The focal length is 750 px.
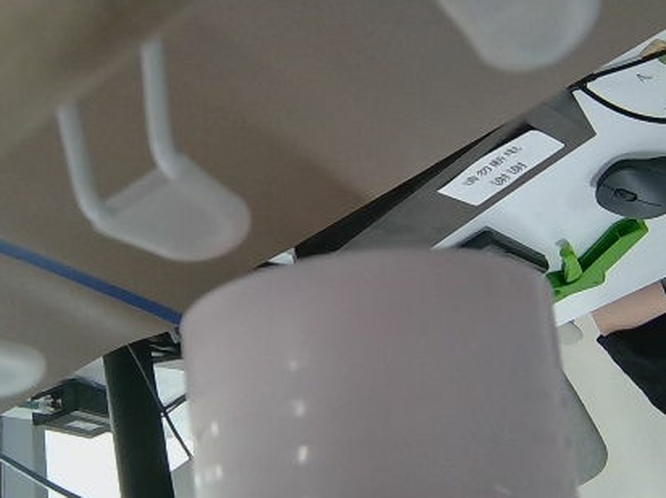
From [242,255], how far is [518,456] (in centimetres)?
38.0

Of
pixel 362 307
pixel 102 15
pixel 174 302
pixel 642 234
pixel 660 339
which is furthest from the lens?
pixel 660 339

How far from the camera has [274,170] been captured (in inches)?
15.31

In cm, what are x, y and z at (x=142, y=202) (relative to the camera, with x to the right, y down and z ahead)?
(-3.0, -0.7, 11.6)

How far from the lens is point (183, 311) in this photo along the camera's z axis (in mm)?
495

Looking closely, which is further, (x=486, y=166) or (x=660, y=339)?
(x=660, y=339)

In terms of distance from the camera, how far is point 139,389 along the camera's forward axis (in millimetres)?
608

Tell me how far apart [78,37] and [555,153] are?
49.1cm

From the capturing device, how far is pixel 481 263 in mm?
93

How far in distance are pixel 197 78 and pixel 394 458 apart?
264 mm

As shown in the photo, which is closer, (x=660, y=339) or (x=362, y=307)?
(x=362, y=307)

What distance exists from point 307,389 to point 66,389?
0.744 m

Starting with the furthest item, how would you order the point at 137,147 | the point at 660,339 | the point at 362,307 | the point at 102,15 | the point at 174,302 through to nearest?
the point at 660,339 → the point at 174,302 → the point at 137,147 → the point at 362,307 → the point at 102,15

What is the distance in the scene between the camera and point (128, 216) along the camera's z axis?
11.8 cm

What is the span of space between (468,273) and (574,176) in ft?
2.122

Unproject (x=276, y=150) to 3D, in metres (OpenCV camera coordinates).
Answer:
(-0.029, -0.050, 0.374)

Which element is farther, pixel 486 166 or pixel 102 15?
pixel 486 166

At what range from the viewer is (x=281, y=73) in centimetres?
32.8

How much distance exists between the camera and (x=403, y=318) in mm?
84

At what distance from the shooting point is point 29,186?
35.1 centimetres

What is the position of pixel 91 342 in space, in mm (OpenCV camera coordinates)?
(-161, 62, 502)

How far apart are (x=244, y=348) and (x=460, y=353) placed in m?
0.026

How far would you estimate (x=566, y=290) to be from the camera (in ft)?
2.924
